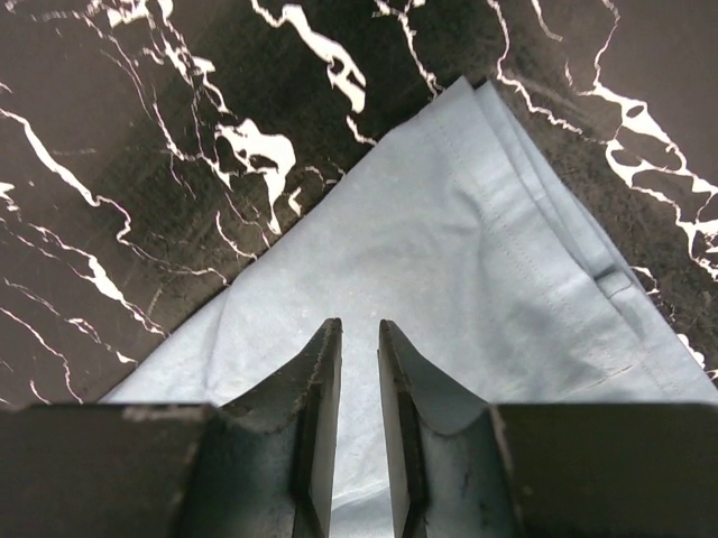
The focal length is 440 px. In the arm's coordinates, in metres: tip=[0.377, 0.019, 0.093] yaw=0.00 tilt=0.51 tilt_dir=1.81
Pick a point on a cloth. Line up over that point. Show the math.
Cloth: at (452, 235)
Where the gripper would land: (380, 253)
Gap right in the image ≈ 0.035 m
Gap up in the image ≈ 0.011 m
Image right, in the arm's axes = (cos(yaw), sin(yaw)) = (cos(0.00), sin(0.00)) = (1.000, 0.000)
Image up, in the arm's axes = (-sin(yaw), cos(yaw)) = (0.000, 1.000)
Move = gap right × image right + gap up × image up = 0.035 × (1.000, 0.000) + 0.011 × (0.000, 1.000) = (0.035, 0.011) m
Goal = tip + move = (0.377, 0.019) + (0.035, 0.011) = (0.412, 0.030) m
Distance to move = √(0.035² + 0.011²) = 0.037 m
Already lined up (within 0.02 m)? 0.037 ≥ 0.02, so no
